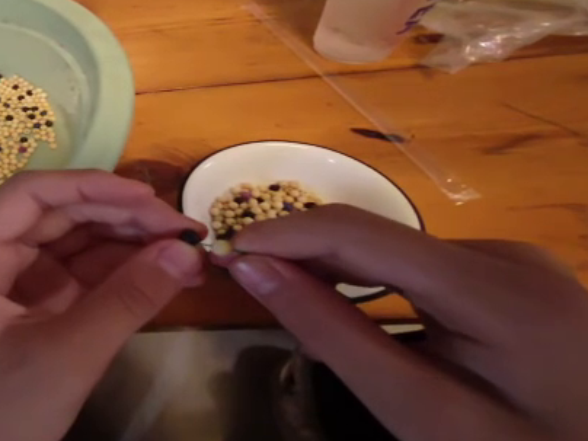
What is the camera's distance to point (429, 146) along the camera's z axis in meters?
0.379

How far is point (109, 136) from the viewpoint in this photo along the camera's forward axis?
0.206m

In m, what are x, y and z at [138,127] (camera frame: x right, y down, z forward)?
(-0.100, -0.084, 0.335)

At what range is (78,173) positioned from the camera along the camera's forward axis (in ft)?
0.427

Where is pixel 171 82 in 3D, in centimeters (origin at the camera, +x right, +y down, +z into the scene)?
(-8.1, -14.0, 36.1)

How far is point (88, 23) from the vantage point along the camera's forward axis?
0.239 meters

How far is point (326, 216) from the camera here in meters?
0.142

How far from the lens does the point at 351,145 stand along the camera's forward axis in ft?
1.194

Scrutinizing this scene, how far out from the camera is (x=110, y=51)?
9.07 inches

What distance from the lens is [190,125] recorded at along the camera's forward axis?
342 mm

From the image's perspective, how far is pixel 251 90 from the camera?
0.369 m

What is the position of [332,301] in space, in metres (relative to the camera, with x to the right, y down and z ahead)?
(0.007, 0.026, 0.146)
